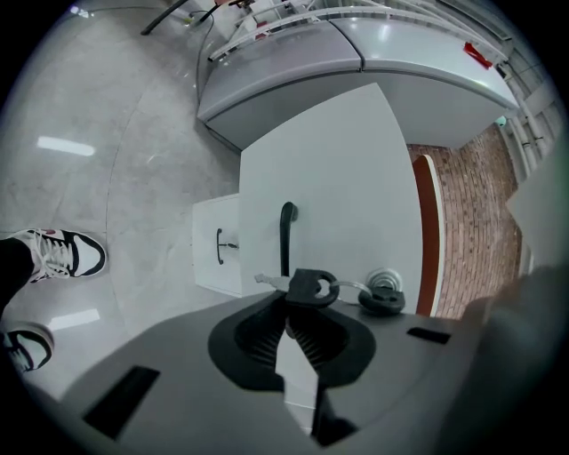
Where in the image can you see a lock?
[384, 296]

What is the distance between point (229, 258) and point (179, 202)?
30.0 cm

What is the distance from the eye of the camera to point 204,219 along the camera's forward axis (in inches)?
17.56

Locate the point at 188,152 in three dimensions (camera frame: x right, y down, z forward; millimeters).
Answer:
(-401, -308, 441)

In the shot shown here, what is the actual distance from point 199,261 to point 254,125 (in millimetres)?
632

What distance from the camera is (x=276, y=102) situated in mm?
398

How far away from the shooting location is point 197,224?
1.517 ft

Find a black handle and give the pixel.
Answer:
(286, 234)

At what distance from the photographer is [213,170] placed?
22.54 inches

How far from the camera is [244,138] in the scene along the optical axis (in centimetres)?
60.7

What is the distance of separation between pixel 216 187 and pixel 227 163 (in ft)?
0.538

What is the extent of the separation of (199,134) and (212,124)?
7.5 centimetres

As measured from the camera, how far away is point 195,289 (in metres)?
0.457

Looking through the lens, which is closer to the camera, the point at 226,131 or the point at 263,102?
the point at 263,102

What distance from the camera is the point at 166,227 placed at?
38.2 centimetres

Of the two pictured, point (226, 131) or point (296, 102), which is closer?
point (296, 102)

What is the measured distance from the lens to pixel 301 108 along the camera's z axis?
0.432 metres

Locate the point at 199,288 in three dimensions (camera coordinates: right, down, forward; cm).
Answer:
(-35.6, 25.7, 47.4)
